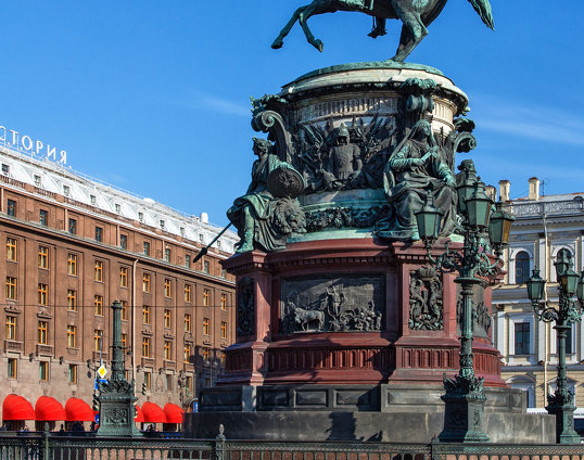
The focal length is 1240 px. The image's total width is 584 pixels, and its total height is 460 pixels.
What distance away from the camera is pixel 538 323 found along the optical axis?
3204 inches

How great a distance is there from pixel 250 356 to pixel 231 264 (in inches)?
87.9

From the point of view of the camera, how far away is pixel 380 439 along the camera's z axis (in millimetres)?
23630

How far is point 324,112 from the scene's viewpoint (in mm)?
28413

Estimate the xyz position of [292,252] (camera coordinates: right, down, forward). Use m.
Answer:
(0.01, 0.47, 26.58)

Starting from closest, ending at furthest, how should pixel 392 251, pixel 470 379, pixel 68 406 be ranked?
1. pixel 470 379
2. pixel 392 251
3. pixel 68 406

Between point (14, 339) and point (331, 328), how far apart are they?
54.9 metres

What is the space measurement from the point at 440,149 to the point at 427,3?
4027 mm

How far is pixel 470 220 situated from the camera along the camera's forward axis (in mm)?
20188

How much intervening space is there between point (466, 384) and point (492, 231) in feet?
9.90

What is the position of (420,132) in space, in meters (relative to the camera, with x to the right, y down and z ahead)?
(2.79, -2.12, 27.21)

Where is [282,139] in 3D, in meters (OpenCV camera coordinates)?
(-0.21, -2.10, 28.76)

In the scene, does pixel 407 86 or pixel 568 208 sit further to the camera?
pixel 568 208

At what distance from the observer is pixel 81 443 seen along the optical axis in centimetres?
1930

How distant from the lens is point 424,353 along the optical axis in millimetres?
25442

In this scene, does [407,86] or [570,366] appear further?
[570,366]

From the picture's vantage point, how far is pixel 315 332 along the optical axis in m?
26.3

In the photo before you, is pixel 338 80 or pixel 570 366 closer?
pixel 338 80

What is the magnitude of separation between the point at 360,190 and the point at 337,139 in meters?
1.33

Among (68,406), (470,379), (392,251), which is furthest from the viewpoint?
(68,406)

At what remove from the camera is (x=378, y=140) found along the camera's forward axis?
2767 cm

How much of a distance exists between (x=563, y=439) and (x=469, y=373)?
7.92m

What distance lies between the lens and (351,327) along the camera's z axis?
2608 centimetres
